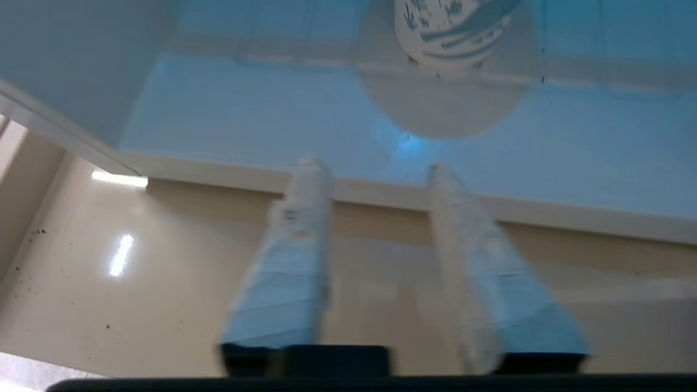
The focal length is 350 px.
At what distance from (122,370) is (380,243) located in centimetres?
16.2

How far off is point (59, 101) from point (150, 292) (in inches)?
4.47

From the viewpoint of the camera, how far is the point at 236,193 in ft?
0.730

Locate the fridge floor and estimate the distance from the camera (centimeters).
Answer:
(271, 120), 18.0 centimeters

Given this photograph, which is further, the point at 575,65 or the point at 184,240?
the point at 184,240

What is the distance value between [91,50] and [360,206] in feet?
0.499

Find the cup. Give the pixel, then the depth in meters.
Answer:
[452,33], 0.152 meters

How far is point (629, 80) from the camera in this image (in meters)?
0.165

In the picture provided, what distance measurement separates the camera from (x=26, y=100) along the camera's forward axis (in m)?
0.143

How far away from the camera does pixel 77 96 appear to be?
0.521ft

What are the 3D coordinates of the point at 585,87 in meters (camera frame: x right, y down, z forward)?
(0.111, -0.051, 0.166)

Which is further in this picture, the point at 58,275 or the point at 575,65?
the point at 58,275

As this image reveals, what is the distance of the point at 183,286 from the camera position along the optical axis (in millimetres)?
208

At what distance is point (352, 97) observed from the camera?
17.8 centimetres

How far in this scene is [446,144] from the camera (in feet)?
0.545

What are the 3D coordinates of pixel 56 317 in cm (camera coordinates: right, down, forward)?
(-17.5, 7.2, 21.0)

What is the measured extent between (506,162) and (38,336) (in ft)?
0.907

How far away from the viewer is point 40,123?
0.516ft
